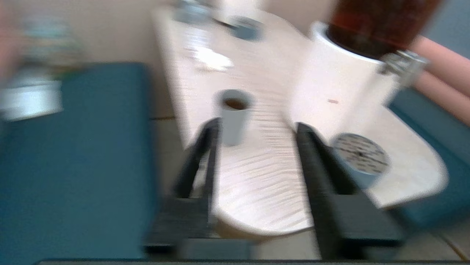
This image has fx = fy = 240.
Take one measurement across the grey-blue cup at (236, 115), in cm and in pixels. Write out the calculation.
Physical size ≈ 12.4 cm
Edges: (234, 89), (240, 143)
Size in the image = √((240 − 234)² + (143 − 89)²) = 54 px
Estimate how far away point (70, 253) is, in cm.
59.2
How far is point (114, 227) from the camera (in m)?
0.65
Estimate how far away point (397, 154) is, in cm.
63.8
